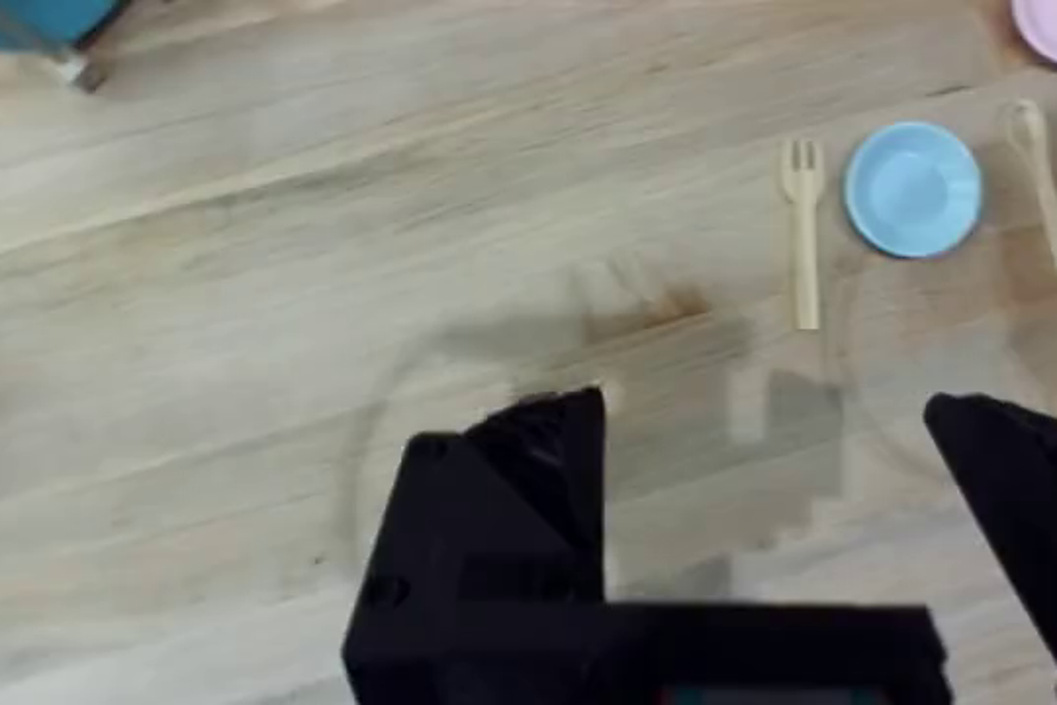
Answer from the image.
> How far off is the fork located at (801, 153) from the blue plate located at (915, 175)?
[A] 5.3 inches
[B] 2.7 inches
B
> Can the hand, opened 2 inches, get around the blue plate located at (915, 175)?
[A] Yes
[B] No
B
